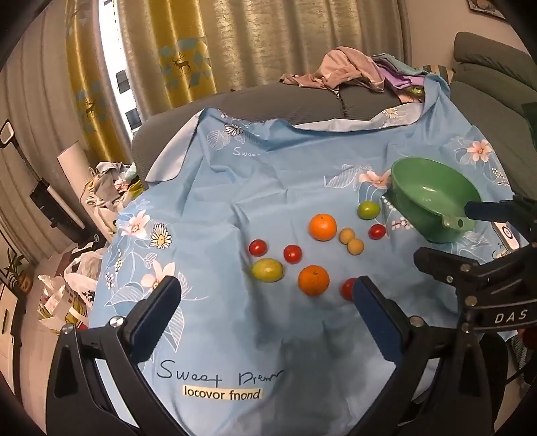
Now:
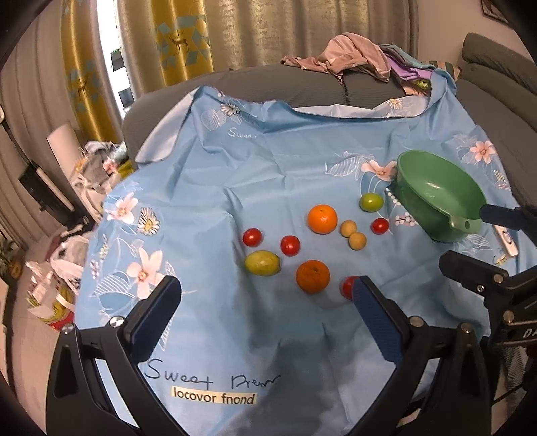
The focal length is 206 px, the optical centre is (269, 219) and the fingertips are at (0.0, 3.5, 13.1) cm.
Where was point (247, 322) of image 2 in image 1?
[253, 324]
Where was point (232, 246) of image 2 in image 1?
[239, 256]
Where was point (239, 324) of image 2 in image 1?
[245, 326]
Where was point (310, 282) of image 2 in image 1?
[311, 286]
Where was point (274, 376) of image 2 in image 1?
[278, 371]
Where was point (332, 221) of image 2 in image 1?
[331, 228]
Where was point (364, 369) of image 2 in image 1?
[367, 365]
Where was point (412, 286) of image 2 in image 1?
[404, 286]
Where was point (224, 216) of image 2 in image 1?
[232, 229]
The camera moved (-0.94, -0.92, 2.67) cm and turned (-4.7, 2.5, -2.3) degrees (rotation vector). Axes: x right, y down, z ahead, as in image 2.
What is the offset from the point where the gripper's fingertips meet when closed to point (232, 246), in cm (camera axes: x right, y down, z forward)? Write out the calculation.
Same point in image 1: (239, 256)
Lens distortion: small
Without the rotation = (239, 256) rotated by (4.7, -2.5, 2.3) degrees = (229, 238)
Shift in y = 238 - 246 = -8 px, too small to triangulate
Depth ≈ 27.3 cm
Right of the camera = (x - centre x) * depth / focal length = (232 - 269) * 27.3 / 206 = -4.9 cm
Down from the camera = (y - centre y) * depth / focal length = (246 - 219) * 27.3 / 206 = 3.6 cm
Offset = (right, down, depth) - fingertips = (-4.9, 3.6, 27.3) - (0.0, 3.5, 13.1) = (-4.9, 0.1, 14.2) cm
Between the fingers? no
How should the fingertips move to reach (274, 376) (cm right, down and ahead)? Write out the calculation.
Same point in image 1: (278, 371)
Lens distortion: too large to triangulate
Depth ≈ 15.7 cm
Right of the camera ≈ 0.5 cm
Down from the camera ≈ 15.3 cm
Offset = (right, down, depth) - fingertips = (0.5, 15.3, 15.7) - (0.0, 3.5, 13.1) = (0.5, 11.8, 2.6) cm
Between the fingers? no
